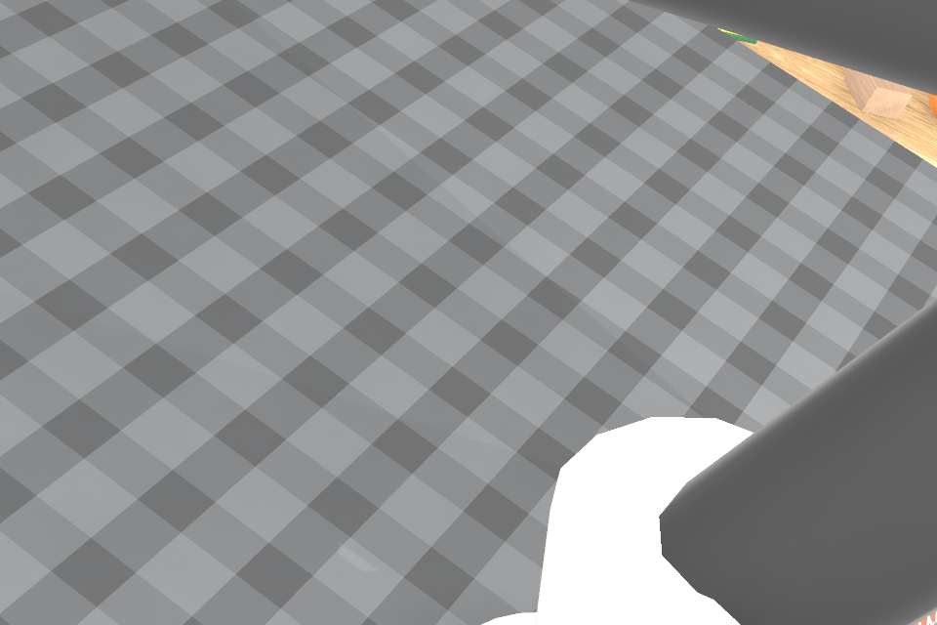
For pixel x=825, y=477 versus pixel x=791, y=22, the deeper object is pixel x=825, y=477.
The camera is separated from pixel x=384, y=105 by 35 in.
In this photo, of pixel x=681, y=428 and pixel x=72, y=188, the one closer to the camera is pixel x=681, y=428.
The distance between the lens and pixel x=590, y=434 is 29 in.
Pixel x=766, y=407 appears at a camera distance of 32 in.
